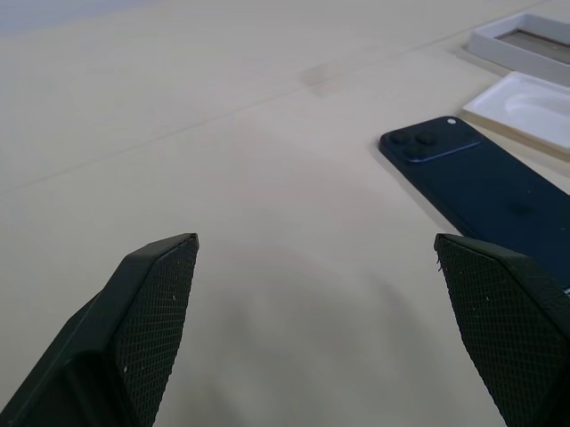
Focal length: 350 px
Can you measure the surface at (370, 60) to the surface at (491, 151)? Use a full sentence.
Answer: The distance separating the surface at (370, 60) and the surface at (491, 151) is roughly 17.1cm.
What is the depth value of the surface at (491, 151)? Use a full sentence.
Answer: The camera's distance to the surface at (491, 151) comes out to 24.5cm.
Straight-line distance, the surface at (121, 294) to the surface at (388, 152)? Use a full sentence.
Answer: From the surface at (121, 294) to the surface at (388, 152) it is 22.1cm.
Give the depth of the surface at (376, 56) relative to the camera. Use a full sentence.
Answer: From the viewpoint of this photo, the surface at (376, 56) is 36.5cm away.
distance camera the surface at (121, 294)
Use a full sentence.
Answer: The surface at (121, 294) sits 6.4cm from the camera.
Which is closer: the surface at (388, 152), the surface at (370, 60)? Use a full sentence.
Answer: Of the surface at (388, 152) and the surface at (370, 60), the shallower in depth is the surface at (388, 152).
Which is farther out, the surface at (536, 293) or the surface at (442, 257)? Use a full sentence.
Answer: Between the surface at (536, 293) and the surface at (442, 257), the one lying at greater depth is the surface at (442, 257).
